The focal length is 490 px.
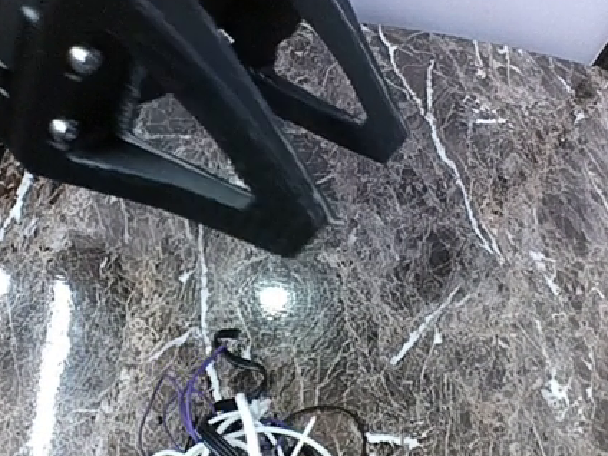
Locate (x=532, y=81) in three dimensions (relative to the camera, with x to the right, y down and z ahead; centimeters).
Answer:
(26.8, -16.8, 51.4)

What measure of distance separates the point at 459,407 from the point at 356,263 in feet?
0.431

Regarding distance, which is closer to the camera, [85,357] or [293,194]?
[293,194]

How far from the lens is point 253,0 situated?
15.1 centimetres

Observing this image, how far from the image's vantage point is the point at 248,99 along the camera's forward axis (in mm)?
100

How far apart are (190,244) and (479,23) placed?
1.539ft

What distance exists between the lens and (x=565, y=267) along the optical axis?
1.294ft

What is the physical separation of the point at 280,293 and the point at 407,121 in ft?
0.688

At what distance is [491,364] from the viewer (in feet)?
1.122

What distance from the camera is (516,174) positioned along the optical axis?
43.6 centimetres

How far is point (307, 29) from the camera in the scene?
1.614 ft

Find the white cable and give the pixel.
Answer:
(250,439)

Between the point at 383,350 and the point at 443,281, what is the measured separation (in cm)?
7.6

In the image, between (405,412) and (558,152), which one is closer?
(405,412)

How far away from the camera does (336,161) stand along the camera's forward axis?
1.344 feet

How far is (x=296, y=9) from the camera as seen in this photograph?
0.497 ft

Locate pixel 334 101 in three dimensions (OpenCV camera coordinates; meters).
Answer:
(0.029, -0.117, 0.444)

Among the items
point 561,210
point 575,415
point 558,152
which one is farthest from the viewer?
point 558,152
